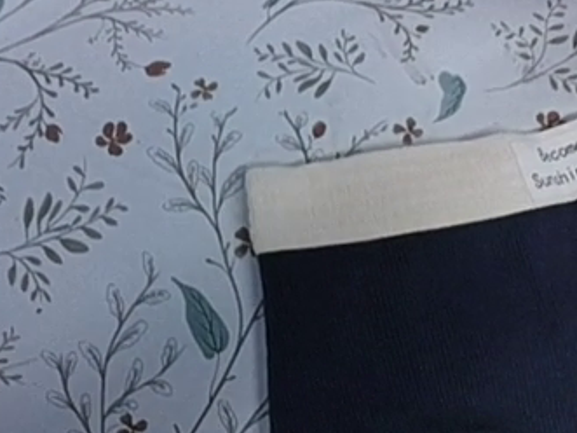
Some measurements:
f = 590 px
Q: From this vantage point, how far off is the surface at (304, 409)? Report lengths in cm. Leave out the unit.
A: 21.3
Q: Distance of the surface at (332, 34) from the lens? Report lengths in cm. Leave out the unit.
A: 27.1
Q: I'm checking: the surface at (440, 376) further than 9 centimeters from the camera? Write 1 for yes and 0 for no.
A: 1
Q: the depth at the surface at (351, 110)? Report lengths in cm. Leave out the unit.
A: 25.6
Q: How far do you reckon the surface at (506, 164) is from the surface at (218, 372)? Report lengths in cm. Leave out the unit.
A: 14.8
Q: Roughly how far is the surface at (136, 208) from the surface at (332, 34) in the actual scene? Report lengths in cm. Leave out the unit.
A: 12.1
